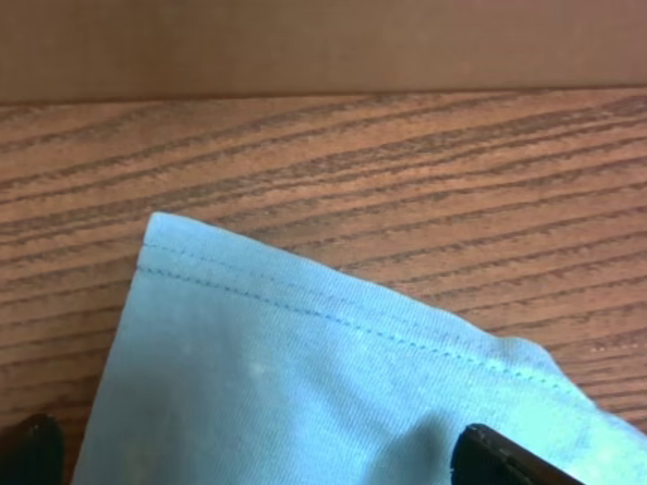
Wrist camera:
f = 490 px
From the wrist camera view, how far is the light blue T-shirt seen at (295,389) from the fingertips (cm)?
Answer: 2.2 cm, roughly.
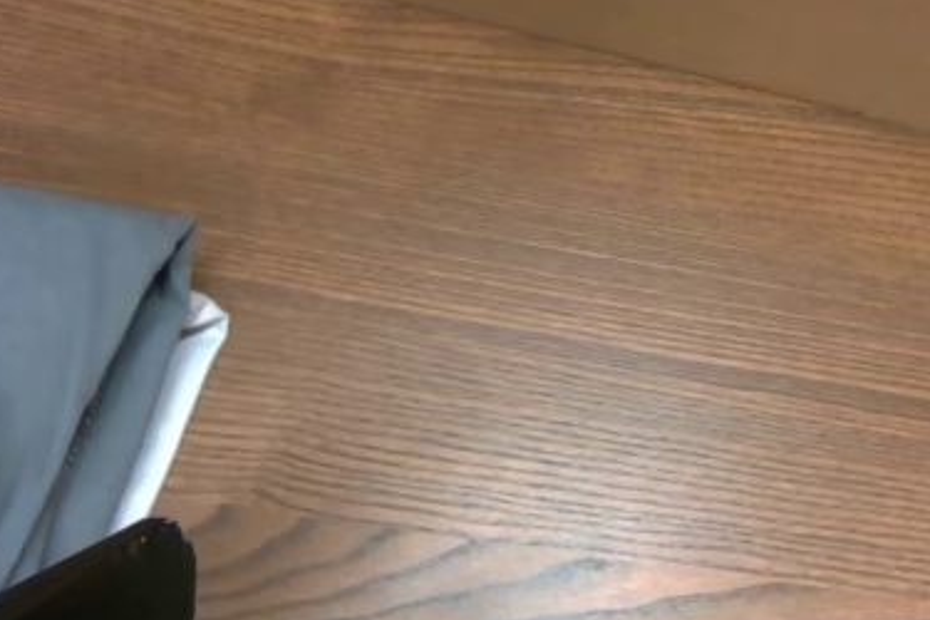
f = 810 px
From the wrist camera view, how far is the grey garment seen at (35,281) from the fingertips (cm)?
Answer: 22.7 cm, roughly.
